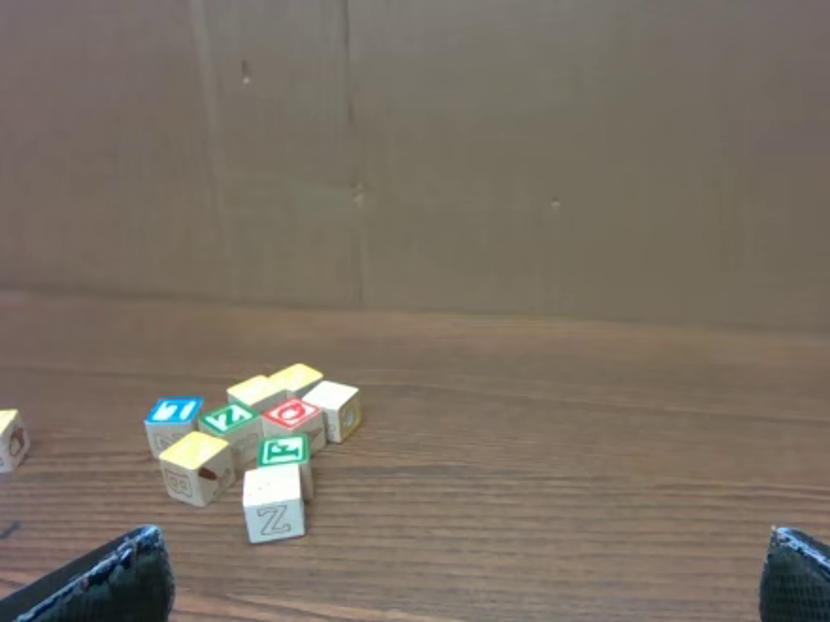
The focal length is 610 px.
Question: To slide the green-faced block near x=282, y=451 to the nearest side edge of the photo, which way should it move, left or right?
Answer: left

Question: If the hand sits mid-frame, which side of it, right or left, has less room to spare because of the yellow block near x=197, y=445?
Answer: left

